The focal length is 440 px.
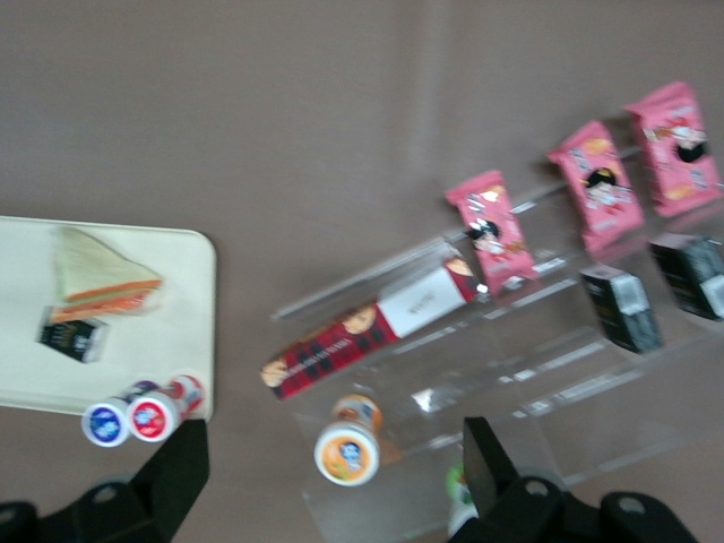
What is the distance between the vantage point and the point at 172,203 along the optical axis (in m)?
0.557

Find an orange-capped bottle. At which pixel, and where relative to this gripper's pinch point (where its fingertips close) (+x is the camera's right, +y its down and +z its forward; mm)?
[350,451], offset (-5, 106, 230)

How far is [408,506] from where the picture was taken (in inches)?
16.10

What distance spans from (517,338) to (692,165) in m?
0.252

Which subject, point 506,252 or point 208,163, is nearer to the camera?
point 506,252

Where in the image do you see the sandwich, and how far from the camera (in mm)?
(96, 277), 580 mm

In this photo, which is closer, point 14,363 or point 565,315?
point 565,315

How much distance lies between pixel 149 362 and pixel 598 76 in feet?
2.159

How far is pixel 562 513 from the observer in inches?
3.52

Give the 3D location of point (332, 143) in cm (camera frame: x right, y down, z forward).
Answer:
(-4.2, -15.6, 52.5)

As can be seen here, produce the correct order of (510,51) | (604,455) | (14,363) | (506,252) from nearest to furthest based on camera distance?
(506,252) → (510,51) → (604,455) → (14,363)

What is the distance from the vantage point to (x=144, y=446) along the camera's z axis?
60.4cm

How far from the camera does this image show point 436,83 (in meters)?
0.504

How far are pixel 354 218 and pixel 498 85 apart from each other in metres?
0.226

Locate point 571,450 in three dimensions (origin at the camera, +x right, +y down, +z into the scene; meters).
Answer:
(0.254, 0.221, 0.536)

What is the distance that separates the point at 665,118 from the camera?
1.377ft

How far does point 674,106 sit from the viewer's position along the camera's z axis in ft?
1.371

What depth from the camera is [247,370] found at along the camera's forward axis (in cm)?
57.2

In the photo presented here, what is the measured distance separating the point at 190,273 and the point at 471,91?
41.2 centimetres
